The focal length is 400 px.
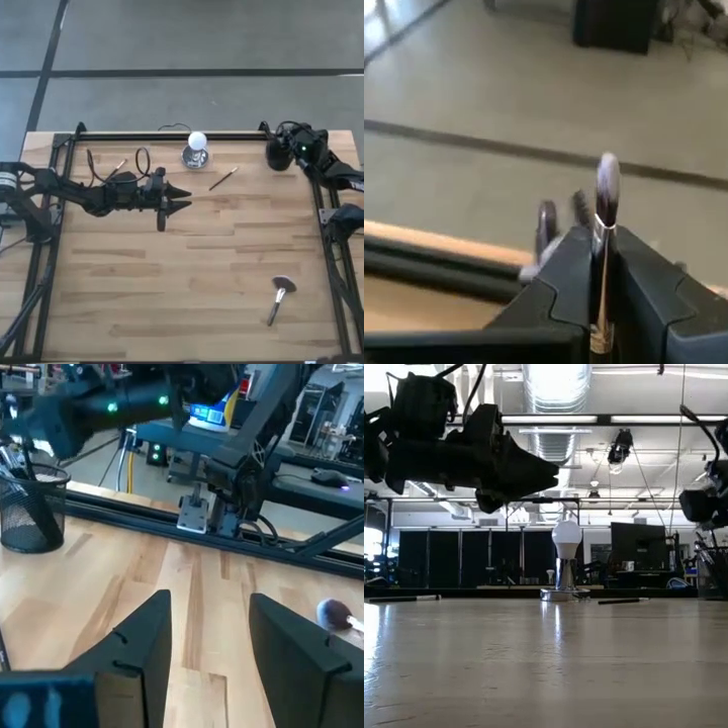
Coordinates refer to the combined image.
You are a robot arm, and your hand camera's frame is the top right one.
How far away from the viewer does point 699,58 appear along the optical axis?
2.41 m

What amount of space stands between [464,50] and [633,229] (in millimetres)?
1533

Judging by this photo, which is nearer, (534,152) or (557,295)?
(557,295)

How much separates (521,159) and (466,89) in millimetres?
604

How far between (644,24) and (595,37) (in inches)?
11.76

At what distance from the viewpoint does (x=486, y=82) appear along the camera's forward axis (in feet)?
6.86

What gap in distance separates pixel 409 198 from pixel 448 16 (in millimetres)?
1684

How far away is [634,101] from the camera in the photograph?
2.02 meters

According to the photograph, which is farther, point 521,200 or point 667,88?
point 667,88

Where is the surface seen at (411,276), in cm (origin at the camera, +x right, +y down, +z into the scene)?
(-8.5, 6.0, 25.7)

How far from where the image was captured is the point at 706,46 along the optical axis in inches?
99.70

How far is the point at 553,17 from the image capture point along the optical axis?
8.922 feet

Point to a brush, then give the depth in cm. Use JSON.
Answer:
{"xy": [605, 226], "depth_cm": 10.1}

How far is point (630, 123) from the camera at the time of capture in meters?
1.88

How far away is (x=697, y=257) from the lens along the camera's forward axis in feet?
4.39

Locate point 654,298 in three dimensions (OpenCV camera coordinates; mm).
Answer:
(19, 20, 67)

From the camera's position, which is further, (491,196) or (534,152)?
(534,152)

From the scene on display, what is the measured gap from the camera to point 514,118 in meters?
1.87
